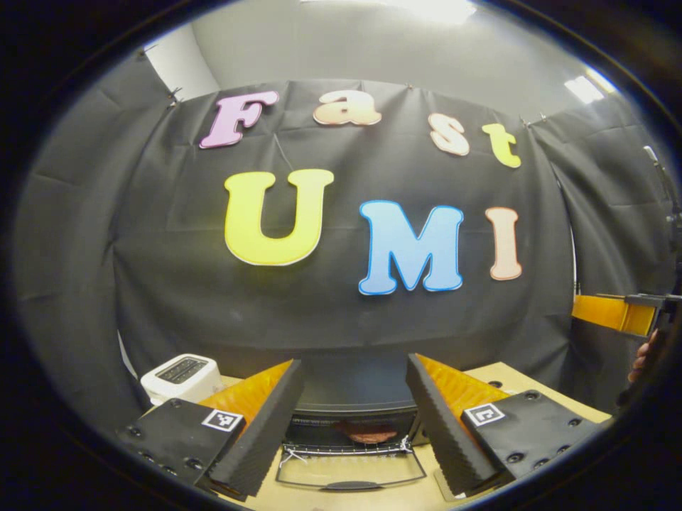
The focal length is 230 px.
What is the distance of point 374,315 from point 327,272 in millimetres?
206

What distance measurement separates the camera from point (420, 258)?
0.682 metres

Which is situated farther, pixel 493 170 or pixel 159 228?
pixel 493 170

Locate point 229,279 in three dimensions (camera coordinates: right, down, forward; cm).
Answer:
(-34.0, 8.3, 63.1)

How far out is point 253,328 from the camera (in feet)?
2.079

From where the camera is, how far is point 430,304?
0.676m

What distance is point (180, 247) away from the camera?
618 millimetres

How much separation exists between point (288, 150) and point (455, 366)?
3.487 ft

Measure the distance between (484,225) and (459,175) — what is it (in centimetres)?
23.0

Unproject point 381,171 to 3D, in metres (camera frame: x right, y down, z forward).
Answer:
(0.131, -0.318, 0.698)

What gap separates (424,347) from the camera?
66.8cm

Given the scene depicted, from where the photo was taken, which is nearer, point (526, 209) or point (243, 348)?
point (243, 348)

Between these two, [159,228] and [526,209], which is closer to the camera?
[159,228]

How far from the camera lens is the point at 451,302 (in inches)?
26.83

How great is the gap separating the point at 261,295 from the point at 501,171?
1.079 meters

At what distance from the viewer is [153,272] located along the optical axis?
599mm

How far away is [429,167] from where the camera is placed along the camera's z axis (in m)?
0.709

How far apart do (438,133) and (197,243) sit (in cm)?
99.5

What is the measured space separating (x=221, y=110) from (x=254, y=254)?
74.7cm

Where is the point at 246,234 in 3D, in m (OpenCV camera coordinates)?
(-0.286, -0.073, 0.641)

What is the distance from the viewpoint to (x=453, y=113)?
0.741 meters
